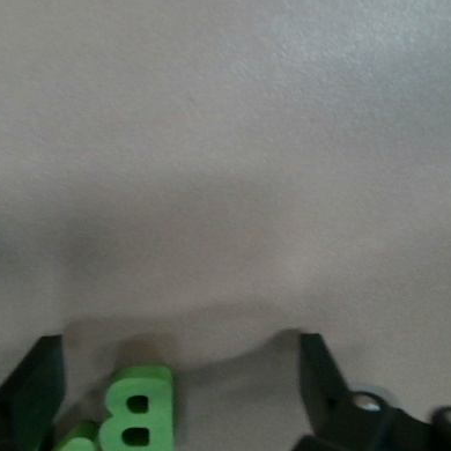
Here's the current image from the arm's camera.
Operator: Camera view: the green letter at (137, 430) left or right of the gripper?
Robot: left
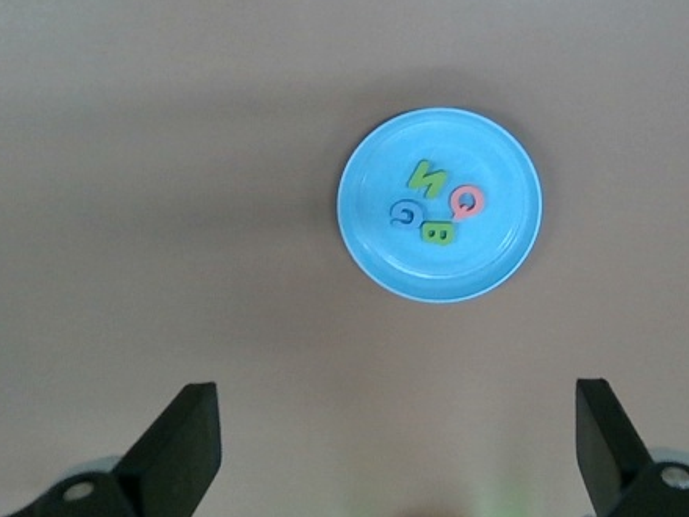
Operator: Camera view: the blue plate at (439, 199) left or right of the gripper?
Robot: right
